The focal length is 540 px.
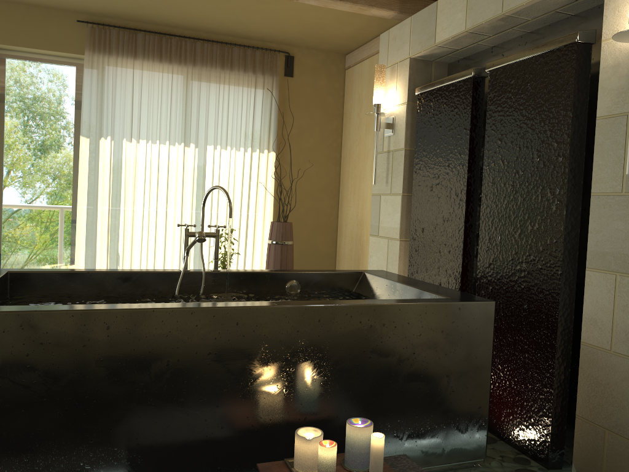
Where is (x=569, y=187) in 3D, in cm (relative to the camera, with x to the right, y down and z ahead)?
(112, -17, 239)

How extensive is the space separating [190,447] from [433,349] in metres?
1.04

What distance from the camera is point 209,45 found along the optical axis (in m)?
4.97

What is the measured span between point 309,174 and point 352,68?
1.12 m

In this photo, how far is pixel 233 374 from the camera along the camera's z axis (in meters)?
1.99

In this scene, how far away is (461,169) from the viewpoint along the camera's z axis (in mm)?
3114

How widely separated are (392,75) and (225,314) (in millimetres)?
2534

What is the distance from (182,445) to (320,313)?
0.68 meters

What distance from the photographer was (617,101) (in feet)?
7.02

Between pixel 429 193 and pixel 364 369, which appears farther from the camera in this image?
pixel 429 193

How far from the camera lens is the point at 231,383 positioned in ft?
6.53

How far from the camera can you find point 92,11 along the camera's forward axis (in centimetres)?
456

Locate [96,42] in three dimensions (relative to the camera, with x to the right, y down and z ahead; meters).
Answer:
(-1.87, -1.59, 4.66)

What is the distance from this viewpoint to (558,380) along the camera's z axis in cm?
242

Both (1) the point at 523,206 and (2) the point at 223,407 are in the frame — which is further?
(1) the point at 523,206

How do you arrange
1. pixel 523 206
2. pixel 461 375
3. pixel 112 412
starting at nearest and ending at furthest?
pixel 112 412 < pixel 461 375 < pixel 523 206

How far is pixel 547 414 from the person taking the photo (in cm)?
245

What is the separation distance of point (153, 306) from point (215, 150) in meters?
3.30

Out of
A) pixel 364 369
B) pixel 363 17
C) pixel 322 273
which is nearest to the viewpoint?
pixel 364 369

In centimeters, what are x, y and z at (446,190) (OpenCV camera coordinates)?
(78, -22, 324)

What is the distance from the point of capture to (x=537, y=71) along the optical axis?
101 inches

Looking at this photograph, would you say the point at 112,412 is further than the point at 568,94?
No

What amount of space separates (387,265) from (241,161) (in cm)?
199
